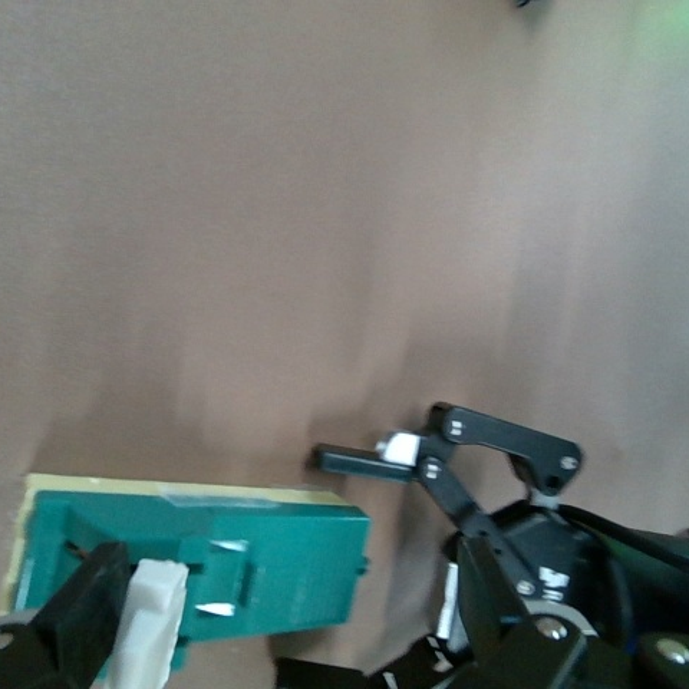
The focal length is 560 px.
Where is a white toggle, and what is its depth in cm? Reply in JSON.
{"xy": [155, 619], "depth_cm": 13.1}
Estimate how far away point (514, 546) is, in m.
0.22
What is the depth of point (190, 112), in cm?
19.2
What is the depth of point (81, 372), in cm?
18.2
